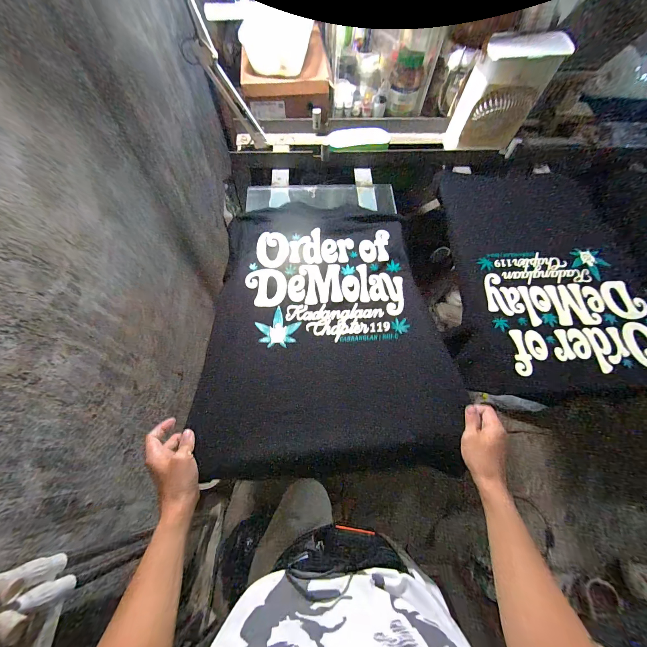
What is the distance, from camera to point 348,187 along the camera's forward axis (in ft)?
2.732

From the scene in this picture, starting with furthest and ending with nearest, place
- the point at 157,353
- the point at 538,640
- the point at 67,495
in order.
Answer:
the point at 157,353 > the point at 67,495 > the point at 538,640

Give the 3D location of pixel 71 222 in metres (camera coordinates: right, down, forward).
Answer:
(-0.554, -0.223, 0.632)

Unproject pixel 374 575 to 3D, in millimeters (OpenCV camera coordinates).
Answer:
(67, 332, 380)

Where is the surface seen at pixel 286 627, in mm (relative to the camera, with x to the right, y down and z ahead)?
(-39, 325, 307)

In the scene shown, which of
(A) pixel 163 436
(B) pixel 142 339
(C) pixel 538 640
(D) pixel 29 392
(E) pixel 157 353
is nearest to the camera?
(C) pixel 538 640

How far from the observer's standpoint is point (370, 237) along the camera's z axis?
0.741 metres

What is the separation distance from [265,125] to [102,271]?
629 mm

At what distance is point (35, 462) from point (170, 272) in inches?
27.53

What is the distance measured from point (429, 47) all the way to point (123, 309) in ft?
3.641

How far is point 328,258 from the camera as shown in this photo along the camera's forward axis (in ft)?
2.319

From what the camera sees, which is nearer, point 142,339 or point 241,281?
point 241,281

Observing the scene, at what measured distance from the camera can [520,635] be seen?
0.345m

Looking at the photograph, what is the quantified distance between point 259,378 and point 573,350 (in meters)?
0.670

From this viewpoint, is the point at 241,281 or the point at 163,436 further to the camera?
the point at 241,281

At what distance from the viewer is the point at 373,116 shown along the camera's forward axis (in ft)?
2.955

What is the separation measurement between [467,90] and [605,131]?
502 millimetres

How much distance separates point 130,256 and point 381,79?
962mm

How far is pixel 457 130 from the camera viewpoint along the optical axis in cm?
84.2

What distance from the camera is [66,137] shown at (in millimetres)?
638

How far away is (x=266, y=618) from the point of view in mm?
313

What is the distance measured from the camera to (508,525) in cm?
39.0
